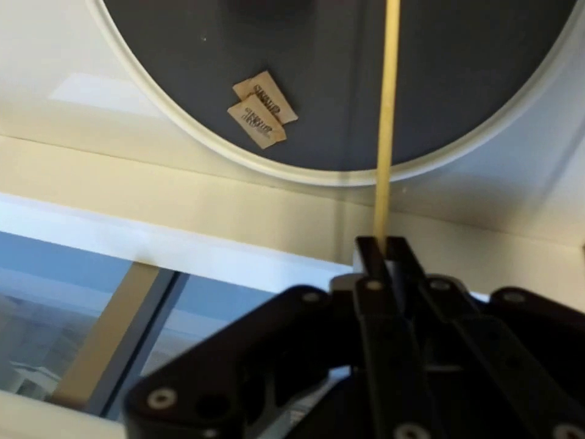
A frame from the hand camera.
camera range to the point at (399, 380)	0.082 m
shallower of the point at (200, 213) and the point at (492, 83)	the point at (492, 83)
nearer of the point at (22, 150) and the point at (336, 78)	the point at (336, 78)
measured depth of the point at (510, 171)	0.498 m
